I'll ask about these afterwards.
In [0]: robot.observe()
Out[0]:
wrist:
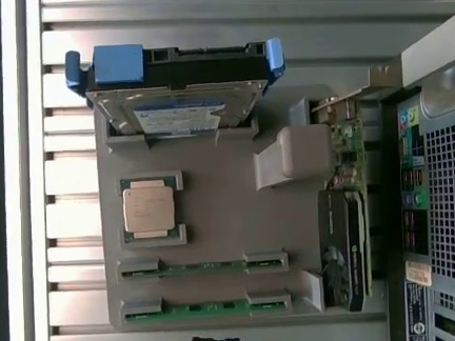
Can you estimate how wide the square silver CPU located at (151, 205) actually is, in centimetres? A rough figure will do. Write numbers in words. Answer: Four centimetres
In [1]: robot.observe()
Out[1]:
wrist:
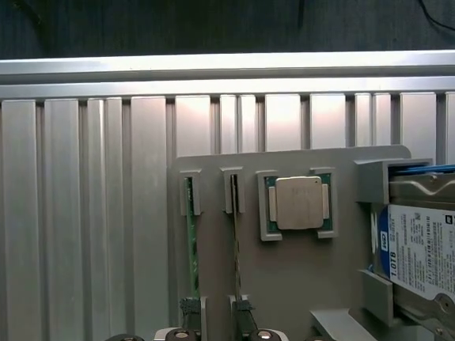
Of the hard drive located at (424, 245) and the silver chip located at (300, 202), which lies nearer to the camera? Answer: The hard drive
